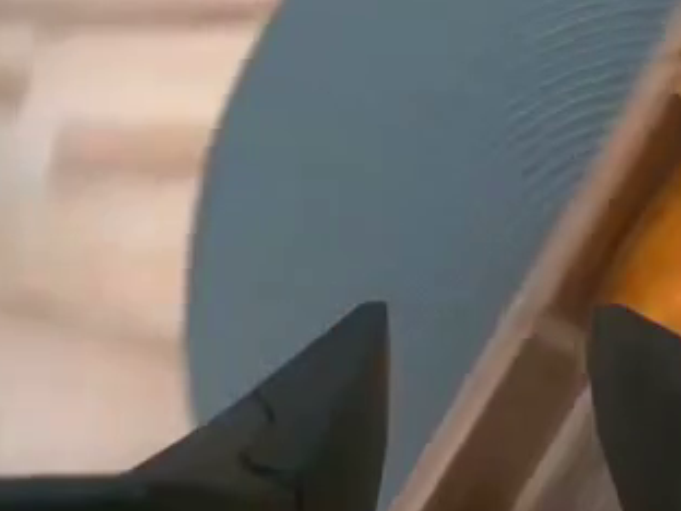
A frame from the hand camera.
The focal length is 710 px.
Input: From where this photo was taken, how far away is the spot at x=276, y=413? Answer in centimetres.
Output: 7.0 cm.
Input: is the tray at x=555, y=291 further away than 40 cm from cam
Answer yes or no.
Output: No.
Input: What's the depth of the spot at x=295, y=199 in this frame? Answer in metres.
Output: 0.289 m.
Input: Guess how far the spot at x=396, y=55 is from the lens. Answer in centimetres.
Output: 26.7 cm.
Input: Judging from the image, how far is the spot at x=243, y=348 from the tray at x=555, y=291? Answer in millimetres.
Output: 154 mm.
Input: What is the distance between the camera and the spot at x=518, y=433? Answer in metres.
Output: 0.205 m.
